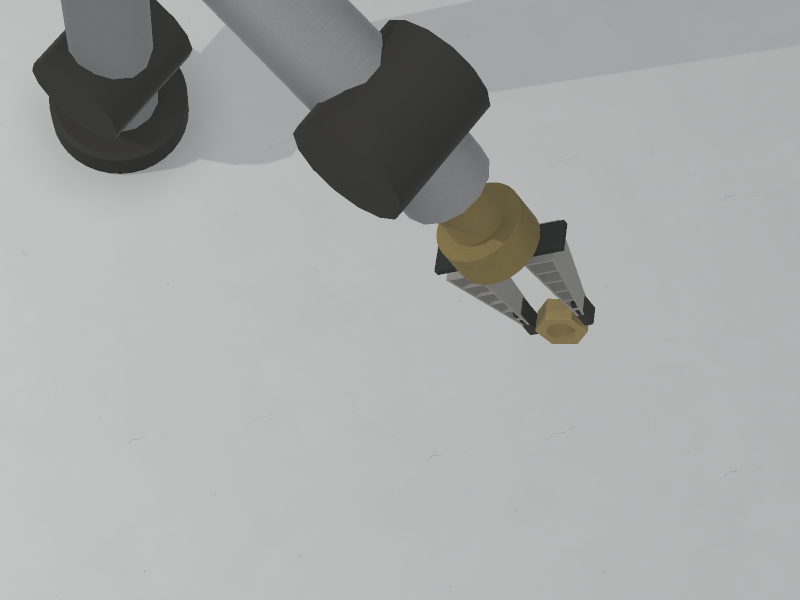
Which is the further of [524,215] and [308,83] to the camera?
[524,215]

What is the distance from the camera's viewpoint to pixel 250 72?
1915 mm

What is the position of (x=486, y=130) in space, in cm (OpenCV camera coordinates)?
(7.1, -14.0, 190.8)

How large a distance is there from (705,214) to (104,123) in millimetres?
495

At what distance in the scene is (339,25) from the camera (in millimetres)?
1417

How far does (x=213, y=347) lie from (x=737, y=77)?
0.496m

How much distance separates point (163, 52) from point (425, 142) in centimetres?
42.8

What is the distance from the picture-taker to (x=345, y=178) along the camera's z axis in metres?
1.443

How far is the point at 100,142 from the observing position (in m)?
1.849

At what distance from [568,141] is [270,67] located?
51.8 cm

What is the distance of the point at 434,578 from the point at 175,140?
41.2 centimetres

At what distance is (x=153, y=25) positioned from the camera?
69.79 inches

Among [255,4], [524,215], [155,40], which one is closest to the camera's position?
[255,4]

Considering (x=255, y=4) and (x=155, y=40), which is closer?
(x=255, y=4)

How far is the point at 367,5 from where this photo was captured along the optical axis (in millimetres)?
1941

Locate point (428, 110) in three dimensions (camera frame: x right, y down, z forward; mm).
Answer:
(17, -116, 1411)

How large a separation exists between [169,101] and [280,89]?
10.0 cm

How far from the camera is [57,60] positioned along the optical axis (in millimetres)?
1759

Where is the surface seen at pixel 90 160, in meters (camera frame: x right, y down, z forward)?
(-0.249, -0.112, 1.859)

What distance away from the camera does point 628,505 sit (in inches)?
71.15

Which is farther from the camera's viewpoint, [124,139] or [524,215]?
[124,139]

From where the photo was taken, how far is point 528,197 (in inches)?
74.41

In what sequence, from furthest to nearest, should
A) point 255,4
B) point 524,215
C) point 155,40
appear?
point 155,40, point 524,215, point 255,4
